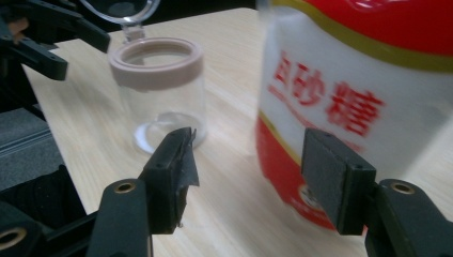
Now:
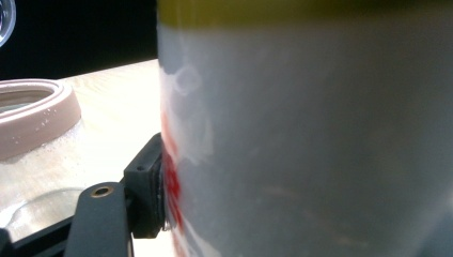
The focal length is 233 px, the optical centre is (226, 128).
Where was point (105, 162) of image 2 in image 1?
hidden
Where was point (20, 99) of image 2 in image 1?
[165, 50]
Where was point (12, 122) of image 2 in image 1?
[186, 66]
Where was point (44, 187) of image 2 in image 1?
[187, 106]
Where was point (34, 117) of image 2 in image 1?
[193, 64]
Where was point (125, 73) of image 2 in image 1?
[192, 27]
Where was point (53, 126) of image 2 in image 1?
[199, 71]
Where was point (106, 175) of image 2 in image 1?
hidden
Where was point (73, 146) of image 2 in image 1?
[201, 84]
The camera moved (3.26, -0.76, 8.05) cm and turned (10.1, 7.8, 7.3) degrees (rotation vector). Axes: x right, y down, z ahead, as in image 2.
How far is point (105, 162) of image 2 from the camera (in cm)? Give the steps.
In image 1: hidden, so can't triangulate
Depth ≈ 22.9 cm
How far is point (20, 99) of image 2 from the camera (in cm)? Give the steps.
In image 1: (165, 50)
Lens distortion: small
With the camera's turn undone = (165, 50) rotated by (-10.1, -7.8, -7.3) degrees = (126, 101)
Parallax in x = 126 - 20 = 106 px
Pixels from centre = 126 - 226 = -100 px
Depth = (focal length · move right - pixels from centre · move ahead) / parallax = (233 · 3.26 - (-100) · 8.05) / 106 = (759.58 - (-805)) / 106 = 1564.58 / 106 = 14.8 cm
